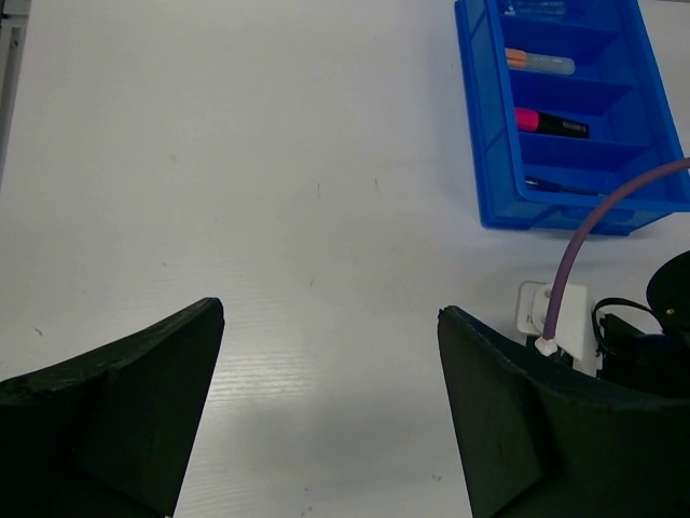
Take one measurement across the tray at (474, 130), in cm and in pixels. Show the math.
True size ≈ 21.1 cm
Opposite edges: (469, 120), (665, 96)
Size in the image = √((665 − 469)² + (120 − 96)²) = 197 px
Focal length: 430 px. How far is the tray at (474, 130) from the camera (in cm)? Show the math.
Distance = focal length × true size ÷ size in the image = 430 × 21.1 ÷ 197 = 46.1 cm
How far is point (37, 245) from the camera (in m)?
0.39
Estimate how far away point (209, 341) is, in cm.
13.7
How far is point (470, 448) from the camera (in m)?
0.11
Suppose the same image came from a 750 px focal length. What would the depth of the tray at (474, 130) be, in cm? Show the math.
Distance = focal length × true size ÷ size in the image = 750 × 21.1 ÷ 197 = 80.3 cm
